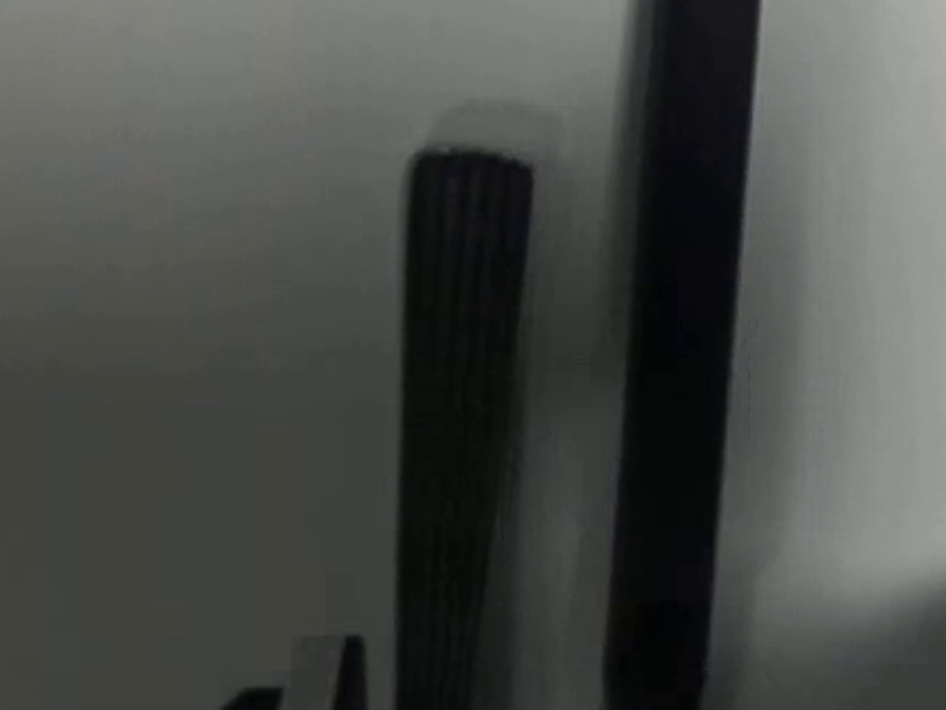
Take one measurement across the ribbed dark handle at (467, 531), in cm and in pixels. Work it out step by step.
Physical size ≈ 1.3 cm
Opposite edges: (396, 528), (506, 534)
Apparent size = √((506 − 396)² + (534 − 528)²) = 110 px
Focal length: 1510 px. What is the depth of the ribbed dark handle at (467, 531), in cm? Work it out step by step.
Depth = focal length × physical size / apparent size = 1510 × 1.3 / 110 = 17.8 cm
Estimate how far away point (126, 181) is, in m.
0.16
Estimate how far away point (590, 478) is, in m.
0.18
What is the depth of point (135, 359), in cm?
16.9
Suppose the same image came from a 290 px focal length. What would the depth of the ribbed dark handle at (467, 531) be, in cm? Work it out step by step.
Depth = focal length × physical size / apparent size = 290 × 1.3 / 110 = 3.4 cm
